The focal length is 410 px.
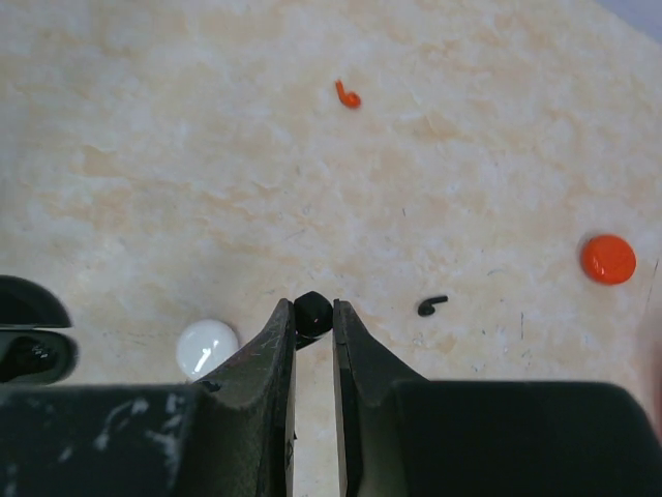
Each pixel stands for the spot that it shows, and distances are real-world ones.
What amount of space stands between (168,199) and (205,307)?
0.332 feet

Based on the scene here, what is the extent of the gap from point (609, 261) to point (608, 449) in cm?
42.3

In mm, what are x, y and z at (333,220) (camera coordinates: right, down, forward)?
(2, -29, 373)

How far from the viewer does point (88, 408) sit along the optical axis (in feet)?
0.10

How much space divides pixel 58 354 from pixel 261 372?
4.36 inches

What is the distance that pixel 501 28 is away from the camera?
43.3cm

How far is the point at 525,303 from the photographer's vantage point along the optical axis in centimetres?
38.1

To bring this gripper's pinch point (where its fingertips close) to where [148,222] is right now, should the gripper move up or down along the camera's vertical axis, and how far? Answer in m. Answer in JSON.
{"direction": "up", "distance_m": 0.046}

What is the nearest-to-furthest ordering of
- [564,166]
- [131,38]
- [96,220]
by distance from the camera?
[96,220] < [131,38] < [564,166]

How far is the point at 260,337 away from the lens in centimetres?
10.4

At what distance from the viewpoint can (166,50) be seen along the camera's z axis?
382mm

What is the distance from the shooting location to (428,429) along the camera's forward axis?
0.111ft

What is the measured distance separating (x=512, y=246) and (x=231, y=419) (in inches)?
15.50

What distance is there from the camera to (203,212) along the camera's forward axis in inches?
14.15

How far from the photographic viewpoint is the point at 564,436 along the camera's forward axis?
1.23 inches

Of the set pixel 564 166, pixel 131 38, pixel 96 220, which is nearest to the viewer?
pixel 96 220

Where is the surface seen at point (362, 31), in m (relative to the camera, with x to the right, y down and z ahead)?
(0.032, -0.225, 0.411)

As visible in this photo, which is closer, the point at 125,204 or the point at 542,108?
the point at 125,204

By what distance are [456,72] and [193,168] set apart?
0.922ft

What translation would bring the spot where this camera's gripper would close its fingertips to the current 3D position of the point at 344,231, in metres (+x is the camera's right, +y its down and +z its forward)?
(0.017, -0.039, 0.223)

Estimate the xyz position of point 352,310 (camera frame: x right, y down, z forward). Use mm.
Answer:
(7, 18, 129)

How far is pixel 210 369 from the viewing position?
0.32 metres

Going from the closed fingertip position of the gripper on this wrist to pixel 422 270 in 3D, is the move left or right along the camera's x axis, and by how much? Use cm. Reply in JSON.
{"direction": "right", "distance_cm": 8.8}

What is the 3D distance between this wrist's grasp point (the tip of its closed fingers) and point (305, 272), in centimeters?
21.3

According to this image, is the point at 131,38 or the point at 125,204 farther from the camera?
the point at 131,38

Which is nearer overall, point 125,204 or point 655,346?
point 125,204

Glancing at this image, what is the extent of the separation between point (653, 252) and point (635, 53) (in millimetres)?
227
